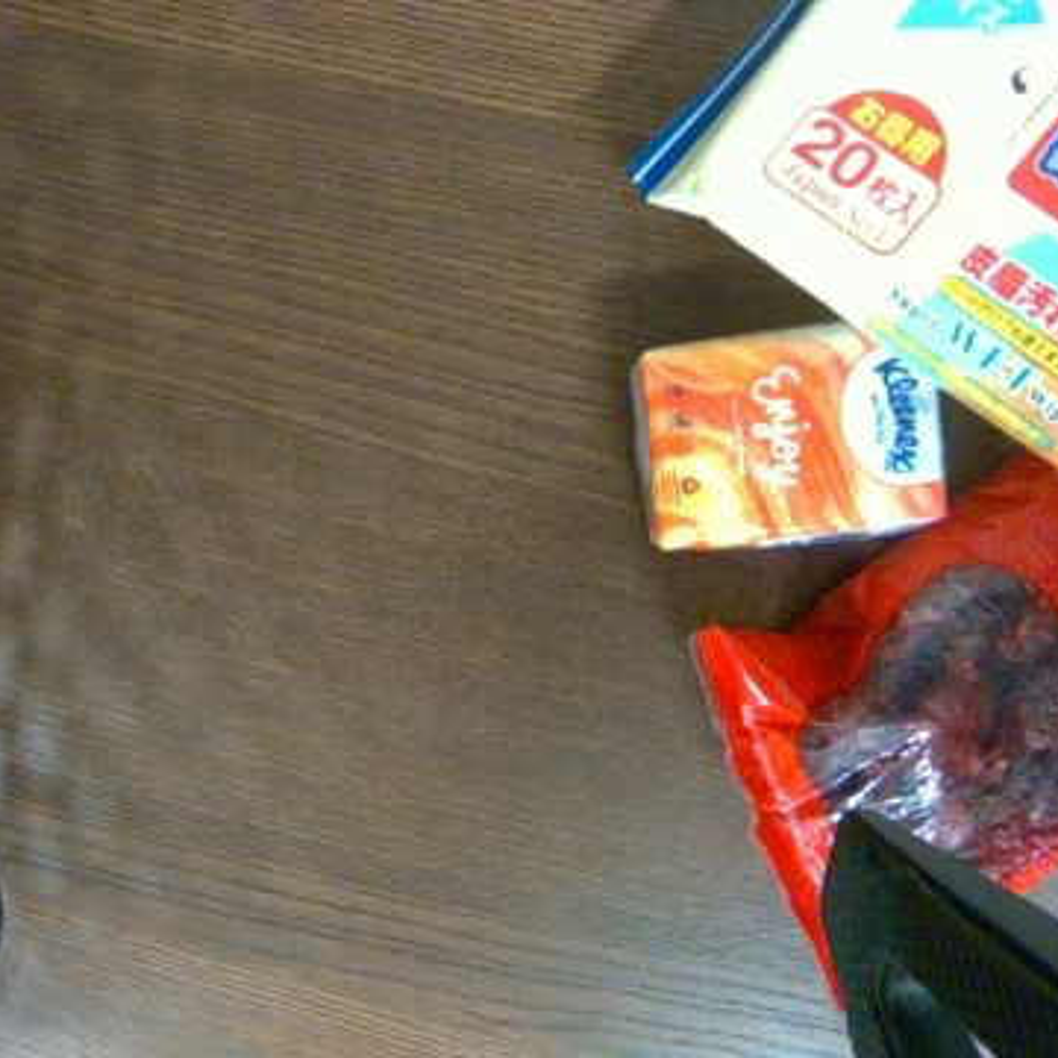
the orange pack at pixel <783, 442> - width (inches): 3.0
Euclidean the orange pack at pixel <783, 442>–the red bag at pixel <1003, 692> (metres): 0.085
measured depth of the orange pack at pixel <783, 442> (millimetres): 247
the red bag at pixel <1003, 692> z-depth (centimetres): 24.2
